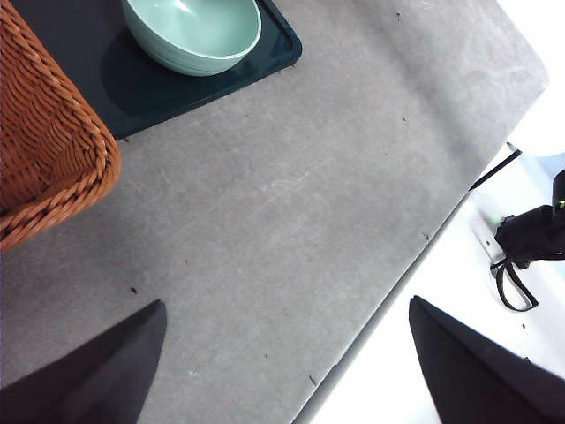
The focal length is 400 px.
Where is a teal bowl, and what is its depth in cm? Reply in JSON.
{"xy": [197, 37], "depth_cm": 39.3}
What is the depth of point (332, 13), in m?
0.527
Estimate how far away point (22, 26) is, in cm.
25.1
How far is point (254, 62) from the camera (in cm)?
42.2
